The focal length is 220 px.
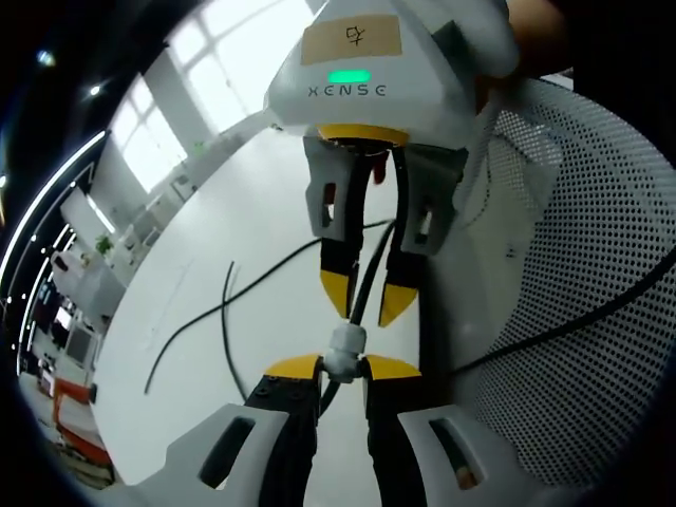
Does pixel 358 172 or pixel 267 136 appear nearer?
pixel 358 172

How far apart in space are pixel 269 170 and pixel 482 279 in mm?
746

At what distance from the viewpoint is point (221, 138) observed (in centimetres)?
212.2

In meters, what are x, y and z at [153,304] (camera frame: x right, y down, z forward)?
(-0.540, 0.142, 0.465)

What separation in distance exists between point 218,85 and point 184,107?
50.6 centimetres

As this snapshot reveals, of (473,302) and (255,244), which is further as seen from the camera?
(255,244)

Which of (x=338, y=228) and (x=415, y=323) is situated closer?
(x=338, y=228)

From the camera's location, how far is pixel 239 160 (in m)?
1.142

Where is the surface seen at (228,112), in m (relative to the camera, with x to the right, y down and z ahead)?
(-1.306, -1.660, 1.964)

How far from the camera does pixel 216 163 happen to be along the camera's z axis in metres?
1.360

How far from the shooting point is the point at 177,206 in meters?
2.541

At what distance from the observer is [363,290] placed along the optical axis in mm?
132

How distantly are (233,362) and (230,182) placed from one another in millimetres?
829

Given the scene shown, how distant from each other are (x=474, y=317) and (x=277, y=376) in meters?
0.208

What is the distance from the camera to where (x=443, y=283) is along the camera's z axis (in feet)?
0.803

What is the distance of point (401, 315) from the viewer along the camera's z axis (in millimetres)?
239

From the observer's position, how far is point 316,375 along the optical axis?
0.087 meters

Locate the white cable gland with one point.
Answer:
(344, 349)
